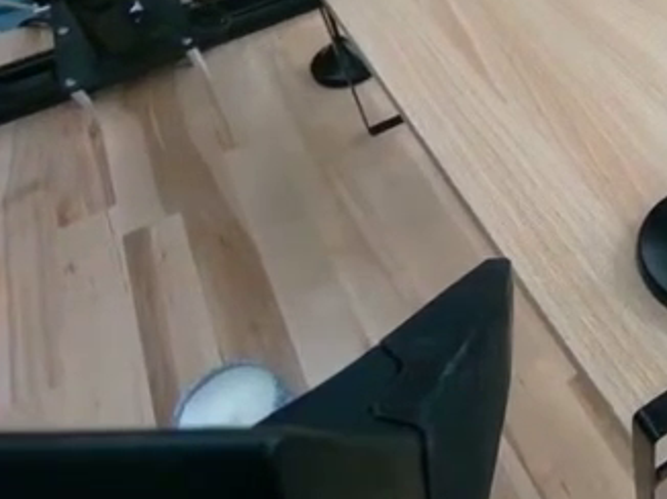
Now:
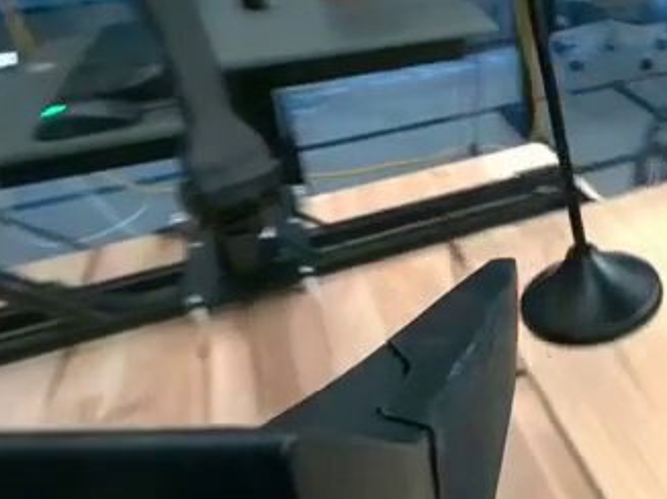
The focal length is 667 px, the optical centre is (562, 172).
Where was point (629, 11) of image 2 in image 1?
out of view
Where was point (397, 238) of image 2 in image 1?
[282, 2]
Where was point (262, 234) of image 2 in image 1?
[133, 11]
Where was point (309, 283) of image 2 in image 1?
[193, 55]
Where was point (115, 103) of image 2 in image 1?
out of view
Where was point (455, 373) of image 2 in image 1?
on the gripper
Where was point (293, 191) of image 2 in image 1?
out of view
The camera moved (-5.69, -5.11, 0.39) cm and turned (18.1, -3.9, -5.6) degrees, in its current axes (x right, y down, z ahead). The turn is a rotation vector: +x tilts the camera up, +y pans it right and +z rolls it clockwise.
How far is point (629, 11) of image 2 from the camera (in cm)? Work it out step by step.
Match in image 1: out of view, so can't triangulate
Depth by eye ≈ 389.6 cm
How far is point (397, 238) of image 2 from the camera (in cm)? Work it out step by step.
Match in image 1: (282, 2)
Lens distortion: small
Corrected for the turn = (282, 2) rotated by (-18.1, 3.9, 5.6) degrees = (349, 195)
Disparity in x = 349 - 397 = -48 px
Pixels from centre = 349 - 562 = -213 px
Depth = (focal length · move right - pixels from centre · move ahead) / disparity = (667 · (-5.69) - (-213) · 0.39) / (-48) = (-3795.23 - (-83.07)) / (-48) = -3712.16 / (-48) = 77.3 cm
